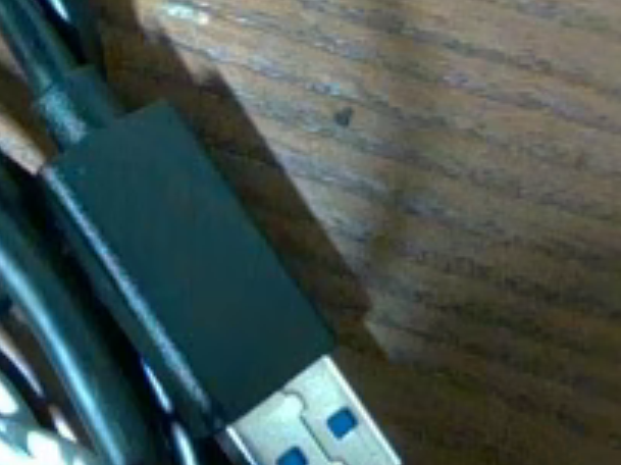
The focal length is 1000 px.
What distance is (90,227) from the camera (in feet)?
0.272

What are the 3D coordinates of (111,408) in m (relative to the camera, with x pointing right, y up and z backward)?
(-0.017, -0.015, -0.081)

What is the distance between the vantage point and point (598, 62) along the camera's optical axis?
8.9 cm

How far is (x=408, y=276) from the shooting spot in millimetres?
92

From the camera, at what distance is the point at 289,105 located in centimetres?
9.3

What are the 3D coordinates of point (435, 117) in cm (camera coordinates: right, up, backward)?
(1.1, 1.0, -9.1)

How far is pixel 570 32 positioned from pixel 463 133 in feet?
0.040

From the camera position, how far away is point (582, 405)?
9.0cm

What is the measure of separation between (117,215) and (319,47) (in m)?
0.024

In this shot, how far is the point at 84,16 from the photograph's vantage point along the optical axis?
89 millimetres

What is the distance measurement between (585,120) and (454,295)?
0.019 m

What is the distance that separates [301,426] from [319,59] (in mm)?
33

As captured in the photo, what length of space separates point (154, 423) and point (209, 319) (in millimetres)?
10

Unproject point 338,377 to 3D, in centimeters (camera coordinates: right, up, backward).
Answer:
(0.2, -1.3, -8.8)

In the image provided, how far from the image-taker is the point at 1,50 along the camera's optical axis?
0.316ft

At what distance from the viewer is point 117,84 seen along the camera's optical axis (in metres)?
0.094

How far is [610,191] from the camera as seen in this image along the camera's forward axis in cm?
8.9
